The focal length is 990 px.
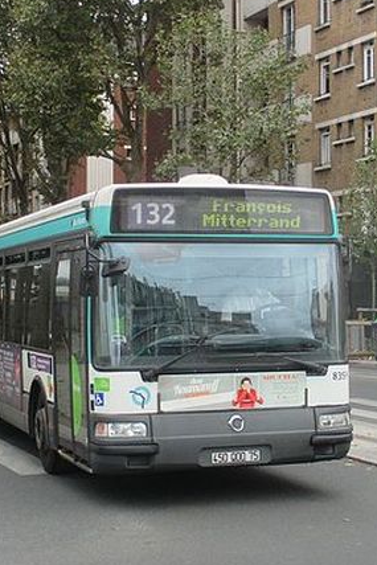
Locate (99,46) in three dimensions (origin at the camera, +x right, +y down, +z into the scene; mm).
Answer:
(-3002, -7976, 33336)

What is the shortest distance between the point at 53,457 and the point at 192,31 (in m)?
23.2

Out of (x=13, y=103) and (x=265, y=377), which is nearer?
(x=265, y=377)

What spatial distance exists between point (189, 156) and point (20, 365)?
19.4 metres

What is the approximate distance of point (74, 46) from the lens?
33903mm

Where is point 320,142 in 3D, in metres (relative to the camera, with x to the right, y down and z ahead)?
(5.34, -5.66, 39.75)

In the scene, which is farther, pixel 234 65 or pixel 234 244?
pixel 234 65

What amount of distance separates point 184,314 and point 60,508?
75.0 inches

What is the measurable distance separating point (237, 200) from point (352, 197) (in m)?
23.0

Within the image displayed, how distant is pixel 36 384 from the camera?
408 inches

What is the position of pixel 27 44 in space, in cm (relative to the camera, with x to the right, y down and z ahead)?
(-569, -839, 3469)

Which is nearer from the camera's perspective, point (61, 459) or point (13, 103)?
point (61, 459)

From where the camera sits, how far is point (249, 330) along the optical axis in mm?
8174

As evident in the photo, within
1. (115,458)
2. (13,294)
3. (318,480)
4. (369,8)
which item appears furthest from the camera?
(369,8)

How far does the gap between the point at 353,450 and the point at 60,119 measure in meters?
26.0

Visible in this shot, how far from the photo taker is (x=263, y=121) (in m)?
29.4

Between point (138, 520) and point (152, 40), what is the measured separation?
95.0 ft

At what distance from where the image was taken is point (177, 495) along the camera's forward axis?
8679mm

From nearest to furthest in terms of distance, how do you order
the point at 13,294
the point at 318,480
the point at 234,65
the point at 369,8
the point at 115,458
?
the point at 115,458
the point at 318,480
the point at 13,294
the point at 234,65
the point at 369,8

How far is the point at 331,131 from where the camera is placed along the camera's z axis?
128 ft

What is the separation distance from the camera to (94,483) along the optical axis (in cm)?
931

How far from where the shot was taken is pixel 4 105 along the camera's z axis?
40435mm

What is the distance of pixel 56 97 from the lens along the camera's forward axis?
111 ft
